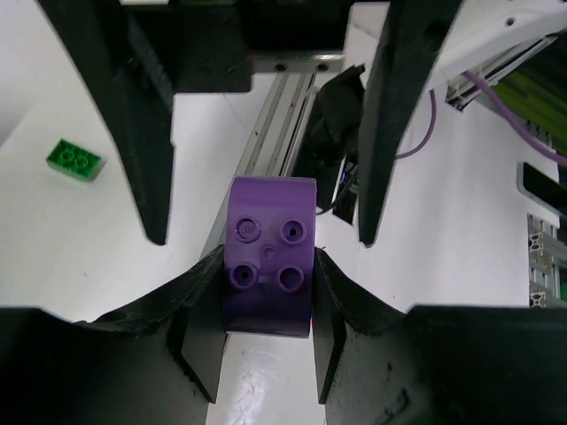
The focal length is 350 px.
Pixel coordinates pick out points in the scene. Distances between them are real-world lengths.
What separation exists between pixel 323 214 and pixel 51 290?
35.1cm

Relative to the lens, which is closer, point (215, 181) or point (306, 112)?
point (215, 181)

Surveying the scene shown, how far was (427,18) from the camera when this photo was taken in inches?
4.10

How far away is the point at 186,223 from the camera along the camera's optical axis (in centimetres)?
44.1

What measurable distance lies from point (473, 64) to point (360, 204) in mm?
317

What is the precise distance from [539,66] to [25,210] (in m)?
3.596

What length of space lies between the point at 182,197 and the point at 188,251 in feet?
0.234

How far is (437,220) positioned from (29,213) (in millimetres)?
590

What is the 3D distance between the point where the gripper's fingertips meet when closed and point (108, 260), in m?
0.314

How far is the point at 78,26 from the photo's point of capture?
0.107 m

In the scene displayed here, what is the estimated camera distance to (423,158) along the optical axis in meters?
0.636

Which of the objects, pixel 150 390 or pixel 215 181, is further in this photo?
pixel 215 181

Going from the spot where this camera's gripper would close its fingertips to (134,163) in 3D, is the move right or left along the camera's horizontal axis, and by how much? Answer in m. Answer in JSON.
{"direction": "left", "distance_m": 0.050}

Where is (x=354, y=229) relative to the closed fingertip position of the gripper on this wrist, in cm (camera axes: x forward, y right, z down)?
(38.4, 11.5, 0.5)

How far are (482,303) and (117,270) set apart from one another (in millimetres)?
565

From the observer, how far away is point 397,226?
56.5 centimetres

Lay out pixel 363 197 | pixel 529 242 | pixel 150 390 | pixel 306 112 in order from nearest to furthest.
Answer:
pixel 150 390
pixel 363 197
pixel 306 112
pixel 529 242

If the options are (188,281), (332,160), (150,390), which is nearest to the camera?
(150,390)

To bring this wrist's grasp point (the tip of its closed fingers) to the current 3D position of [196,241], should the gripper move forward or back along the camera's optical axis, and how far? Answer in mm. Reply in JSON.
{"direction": "forward", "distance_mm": 289}

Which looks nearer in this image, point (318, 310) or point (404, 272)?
point (318, 310)

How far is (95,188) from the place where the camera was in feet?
1.355

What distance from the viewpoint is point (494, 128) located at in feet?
2.454

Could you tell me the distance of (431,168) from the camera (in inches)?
25.06

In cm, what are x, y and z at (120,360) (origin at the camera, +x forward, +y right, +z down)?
(5.2, -2.4, 2.2)

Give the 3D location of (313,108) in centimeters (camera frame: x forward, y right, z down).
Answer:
(57.8, 4.9, -17.8)

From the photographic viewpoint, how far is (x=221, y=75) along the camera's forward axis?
0.536ft

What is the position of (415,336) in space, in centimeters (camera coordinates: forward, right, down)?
(4.0, 1.5, 1.4)
